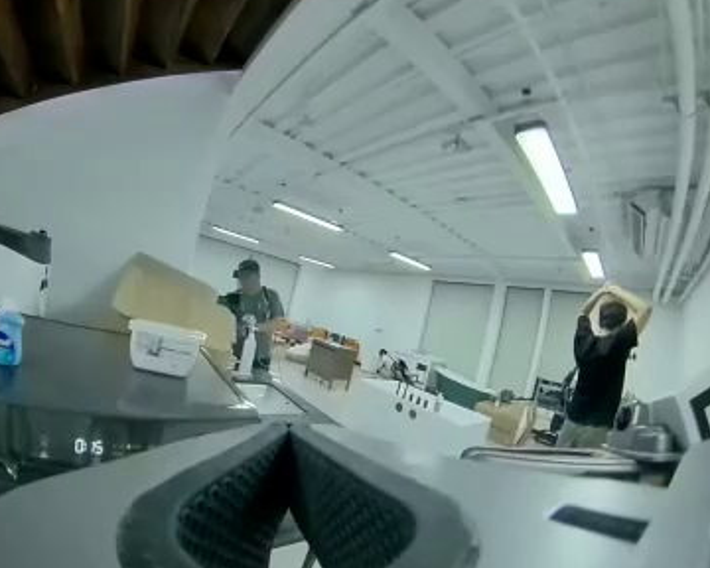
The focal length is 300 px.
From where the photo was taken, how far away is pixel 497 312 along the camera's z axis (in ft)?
17.953

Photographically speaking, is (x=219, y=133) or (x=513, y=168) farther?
(x=513, y=168)

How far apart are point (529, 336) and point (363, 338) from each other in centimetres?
307.8

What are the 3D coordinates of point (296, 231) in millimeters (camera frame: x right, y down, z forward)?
(-977, -908, 4998)

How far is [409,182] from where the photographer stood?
10.734 feet

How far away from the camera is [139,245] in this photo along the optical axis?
1.423 metres

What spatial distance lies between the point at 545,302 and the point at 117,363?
624.9 cm

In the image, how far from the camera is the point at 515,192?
2.909m

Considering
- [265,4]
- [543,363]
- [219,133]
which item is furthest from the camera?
[543,363]

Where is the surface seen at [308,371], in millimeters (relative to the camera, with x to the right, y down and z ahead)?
(-774, 1550, 5069)

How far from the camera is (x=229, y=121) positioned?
2053 millimetres

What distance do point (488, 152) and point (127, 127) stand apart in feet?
8.777

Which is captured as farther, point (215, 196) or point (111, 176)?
point (215, 196)

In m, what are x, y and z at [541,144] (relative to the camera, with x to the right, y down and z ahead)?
(1.112, -0.784, 1.584)

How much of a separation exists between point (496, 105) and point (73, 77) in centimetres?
252.1

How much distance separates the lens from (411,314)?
5.658 meters

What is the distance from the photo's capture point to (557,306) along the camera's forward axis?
16.998ft

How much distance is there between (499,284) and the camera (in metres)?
5.536

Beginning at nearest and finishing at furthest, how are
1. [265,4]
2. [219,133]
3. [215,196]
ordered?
[265,4] < [219,133] < [215,196]

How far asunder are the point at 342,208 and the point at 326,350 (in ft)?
7.535

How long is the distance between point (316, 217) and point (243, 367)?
3009 mm

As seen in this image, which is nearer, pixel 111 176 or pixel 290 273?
pixel 111 176

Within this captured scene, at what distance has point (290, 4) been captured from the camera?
113.3cm
